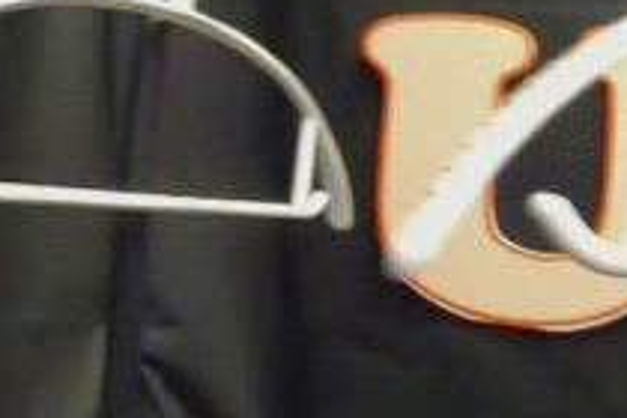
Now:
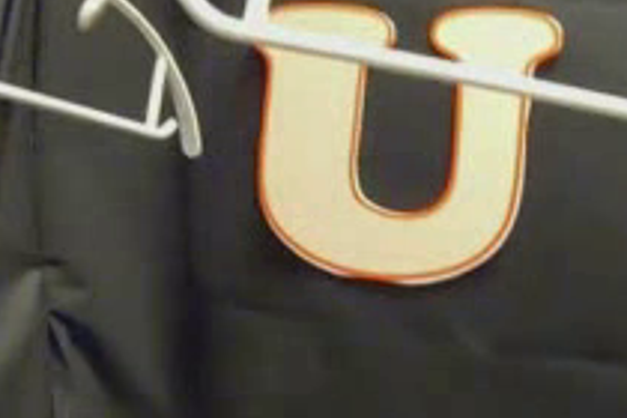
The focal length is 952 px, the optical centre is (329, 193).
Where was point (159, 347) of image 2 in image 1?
[257, 385]
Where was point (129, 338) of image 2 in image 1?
[225, 377]
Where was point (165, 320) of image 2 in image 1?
[264, 357]
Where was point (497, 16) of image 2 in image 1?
out of view
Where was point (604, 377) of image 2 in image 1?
out of view
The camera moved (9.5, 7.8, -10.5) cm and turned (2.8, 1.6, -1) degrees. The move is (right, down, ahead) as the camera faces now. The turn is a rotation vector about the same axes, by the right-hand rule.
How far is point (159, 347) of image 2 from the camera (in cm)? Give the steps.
In image 1: (257, 385)
Lens distortion: too large to triangulate
Depth by eye ≈ 102.0 cm
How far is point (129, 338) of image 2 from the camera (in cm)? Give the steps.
In image 1: (225, 377)
Lens distortion: too large to triangulate
Depth by eye ≈ 101.9 cm
